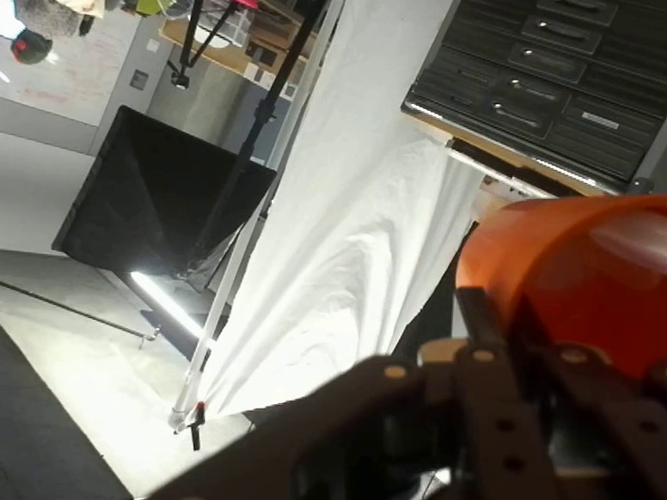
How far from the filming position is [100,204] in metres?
1.285

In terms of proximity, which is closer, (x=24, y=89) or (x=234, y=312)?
(x=234, y=312)

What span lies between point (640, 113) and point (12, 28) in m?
4.129

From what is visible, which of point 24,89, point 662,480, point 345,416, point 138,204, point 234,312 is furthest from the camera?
point 24,89

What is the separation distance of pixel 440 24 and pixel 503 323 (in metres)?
1.766

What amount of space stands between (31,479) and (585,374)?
3614mm

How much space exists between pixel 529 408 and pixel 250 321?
1824 mm

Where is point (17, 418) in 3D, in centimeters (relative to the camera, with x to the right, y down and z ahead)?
(-170.0, 91.5, 352.3)

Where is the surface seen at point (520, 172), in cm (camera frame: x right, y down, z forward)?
(44.9, -18.7, 148.7)

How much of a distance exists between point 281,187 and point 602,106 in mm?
847

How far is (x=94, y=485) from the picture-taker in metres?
3.328

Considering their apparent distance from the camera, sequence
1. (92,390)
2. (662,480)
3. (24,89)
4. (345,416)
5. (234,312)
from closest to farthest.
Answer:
(662,480), (345,416), (234,312), (92,390), (24,89)

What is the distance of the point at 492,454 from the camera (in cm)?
8.8

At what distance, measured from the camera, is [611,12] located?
1378 mm

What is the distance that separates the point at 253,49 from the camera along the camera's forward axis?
2402 mm

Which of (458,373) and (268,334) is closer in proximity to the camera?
(458,373)

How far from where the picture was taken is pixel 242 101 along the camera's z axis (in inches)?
161.39

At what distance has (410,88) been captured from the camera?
1.686 m

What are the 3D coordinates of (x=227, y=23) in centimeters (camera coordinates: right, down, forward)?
(-39.2, -84.5, 238.7)

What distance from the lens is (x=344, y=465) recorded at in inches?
4.14

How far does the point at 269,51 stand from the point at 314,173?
78.7 cm

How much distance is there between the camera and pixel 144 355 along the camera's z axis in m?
4.611
